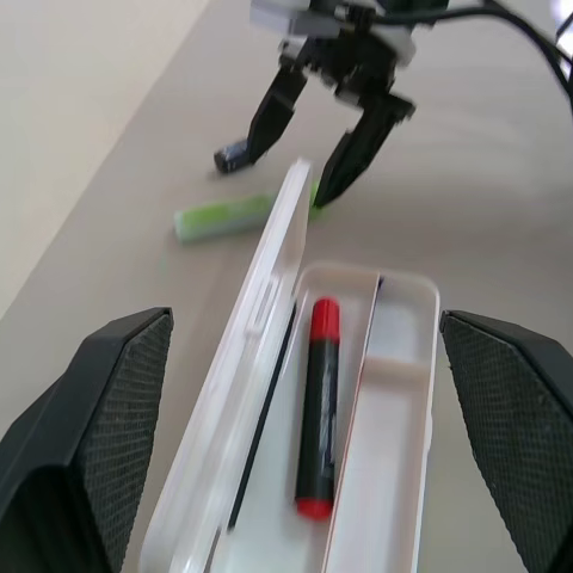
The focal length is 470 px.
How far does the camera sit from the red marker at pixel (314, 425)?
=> Approx. 9.3 inches
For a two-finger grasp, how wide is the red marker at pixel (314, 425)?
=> Approx. 0.6 inches
